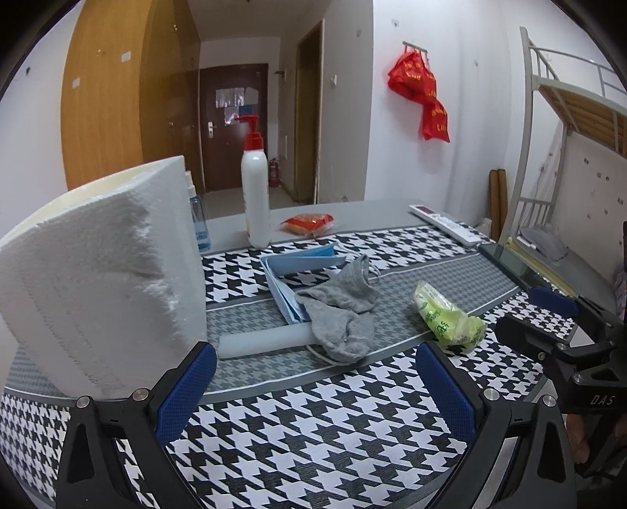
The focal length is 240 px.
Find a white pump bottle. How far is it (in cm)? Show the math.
Location: (255, 195)
Edges: (241, 183), (268, 180)
Span in pixels = √((268 - 241)² + (183 - 180)²) = 27 px
Real span ≈ 3.7 cm
Distance from the camera = focal length × real span / span in pixels = 240 × 3.7 / 27 = 32.9 cm
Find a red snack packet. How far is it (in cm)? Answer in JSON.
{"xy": [308, 224], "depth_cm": 38.9}
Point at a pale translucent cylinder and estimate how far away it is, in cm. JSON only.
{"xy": [262, 340], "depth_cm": 20.2}
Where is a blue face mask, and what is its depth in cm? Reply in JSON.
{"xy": [297, 266], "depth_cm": 27.8}
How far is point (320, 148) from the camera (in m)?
1.89
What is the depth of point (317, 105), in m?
1.80
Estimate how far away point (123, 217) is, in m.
0.08
